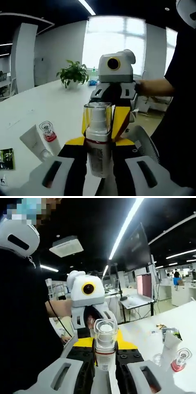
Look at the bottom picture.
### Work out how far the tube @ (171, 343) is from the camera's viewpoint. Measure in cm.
13.1

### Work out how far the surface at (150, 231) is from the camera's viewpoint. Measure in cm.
203.5

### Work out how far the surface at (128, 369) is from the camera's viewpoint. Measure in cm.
4.3

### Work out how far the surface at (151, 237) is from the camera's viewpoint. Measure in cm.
241.2

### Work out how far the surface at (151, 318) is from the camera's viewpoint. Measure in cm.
59.5

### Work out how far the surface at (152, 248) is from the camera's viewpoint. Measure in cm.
327.0

